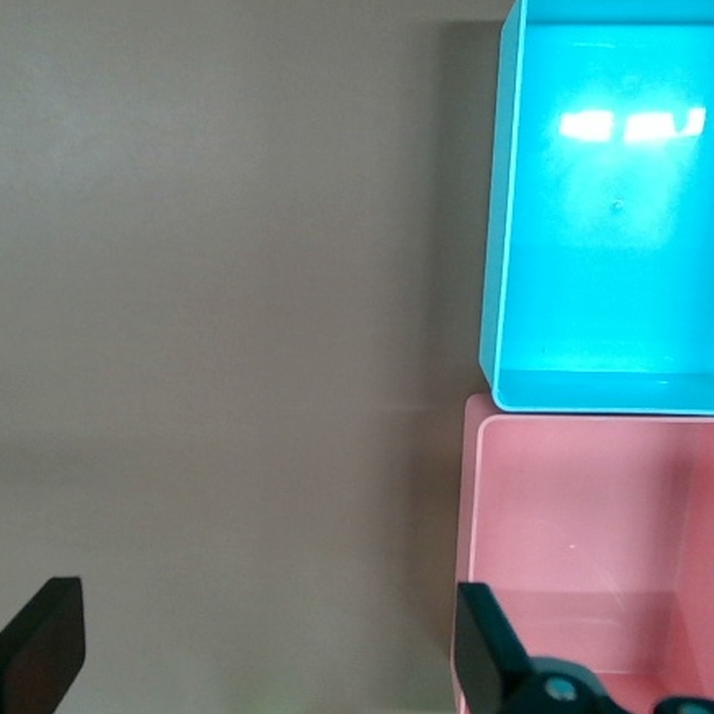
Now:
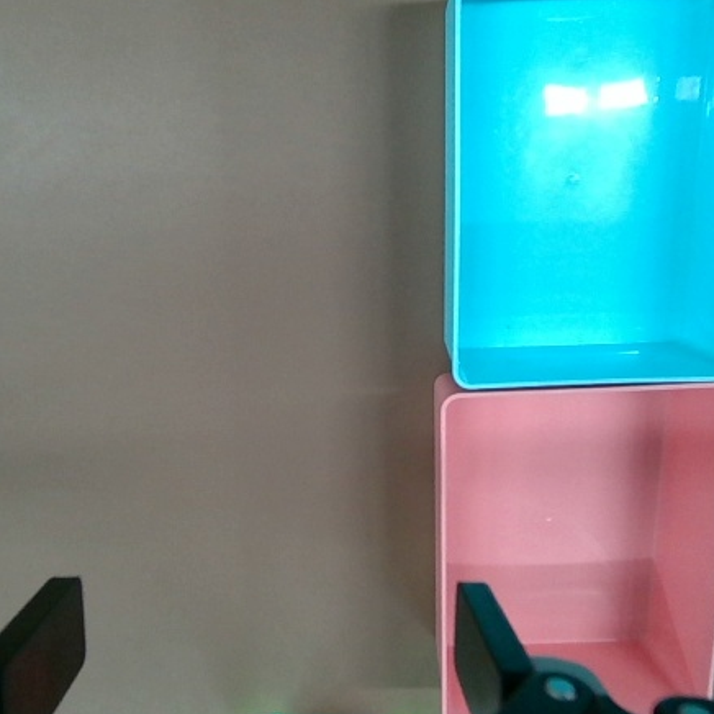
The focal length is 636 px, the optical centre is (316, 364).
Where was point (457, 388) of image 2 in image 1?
[495, 410]
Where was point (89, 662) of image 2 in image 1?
[89, 665]
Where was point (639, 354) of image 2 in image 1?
[673, 385]
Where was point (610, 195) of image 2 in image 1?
[653, 224]
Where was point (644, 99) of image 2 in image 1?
[693, 130]
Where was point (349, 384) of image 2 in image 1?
[380, 398]
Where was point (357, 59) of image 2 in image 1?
[410, 74]
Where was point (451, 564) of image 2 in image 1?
hidden
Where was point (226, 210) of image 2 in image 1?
[268, 217]
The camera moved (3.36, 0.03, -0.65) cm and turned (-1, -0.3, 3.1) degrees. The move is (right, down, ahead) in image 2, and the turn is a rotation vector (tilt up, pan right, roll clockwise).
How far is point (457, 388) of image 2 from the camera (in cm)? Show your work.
In image 1: (495, 410)
Lens distortion: small
Without the rotation = (495, 410) rotated by (1, 0.3, -3.1) degrees = (500, 389)
Disparity in x = 500 − 457 = 43 px
Pixels from centre = 500 − 316 = 184 px
Depth = (focal length × move right − pixels from centre × move ahead) ÷ disparity = (636 × 3.36 − 184 × (-0.65)) ÷ 43 = (2136.96 − (-119.6)) ÷ 43 = 2256.56 ÷ 43 = 52.5 cm
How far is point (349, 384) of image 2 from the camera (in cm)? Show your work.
In image 1: (380, 398)
Lens distortion: small
Without the rotation = (380, 398) rotated by (1, 0.3, -3.1) degrees = (385, 383)
Disparity in x = 385 − 349 = 36 px
Pixels from centre = 385 − 316 = 69 px
Depth = (focal length × move right − pixels from centre × move ahead) ÷ disparity = (636 × 3.36 − 69 × (-0.65)) ÷ 36 = (2136.96 − (-44.85)) ÷ 36 = 2181.81 ÷ 36 = 60.6 cm
